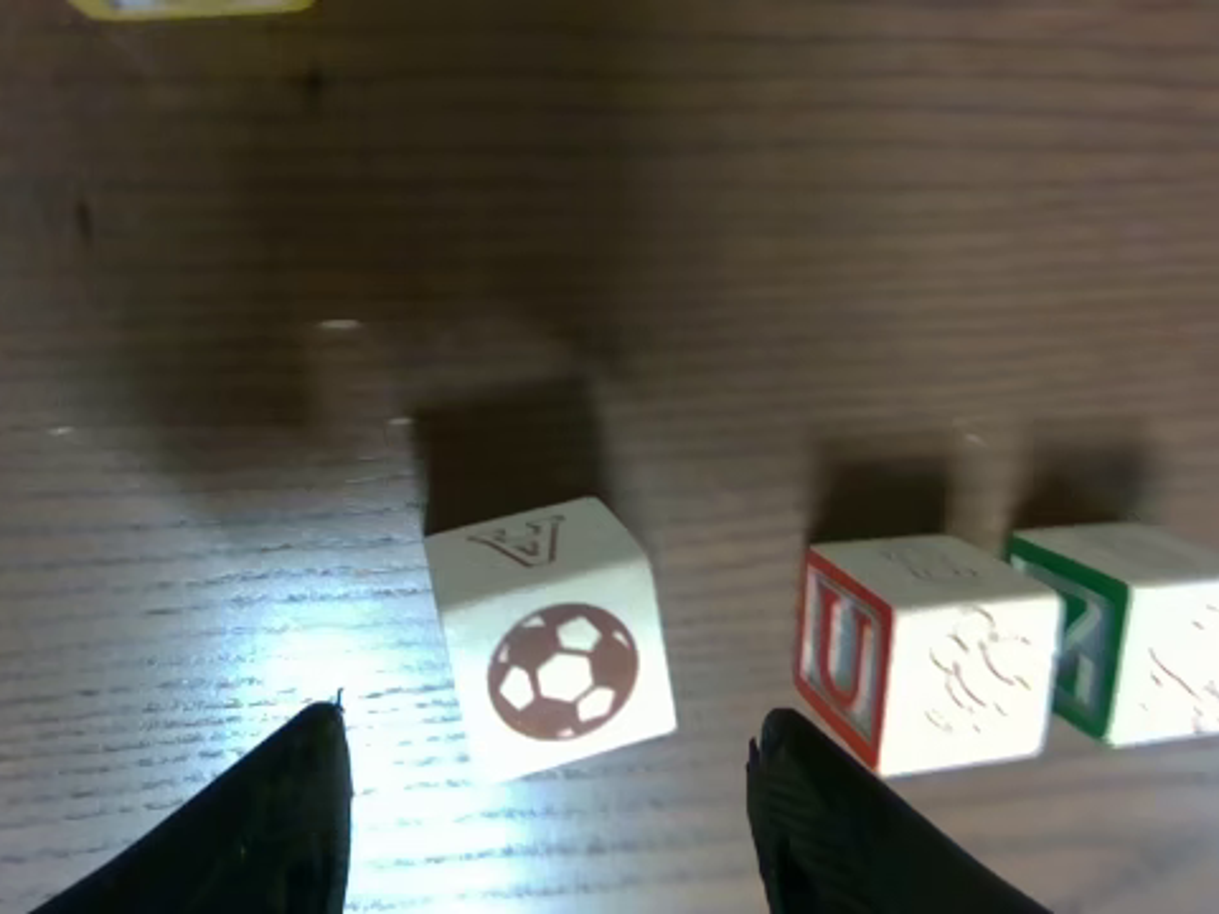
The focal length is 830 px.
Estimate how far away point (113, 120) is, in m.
0.12
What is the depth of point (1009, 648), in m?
0.13
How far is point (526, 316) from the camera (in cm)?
13.5
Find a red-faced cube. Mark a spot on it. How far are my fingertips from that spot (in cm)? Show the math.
Where the fingertips would meet: pixel (545, 750), depth ≈ 9.5 cm
Red-faced cube: pixel (928, 648), depth ≈ 12.9 cm
Forward = object depth − fingertip depth = 12.9 − 9.5 = 3.4 cm
Right of the fingertips ≈ 6.0 cm
Down from the fingertips ≈ -0.4 cm
Distance = √(forward² + right² + down²) = √(3.4² + 6.0² + (-0.4)²) = 6.9 cm
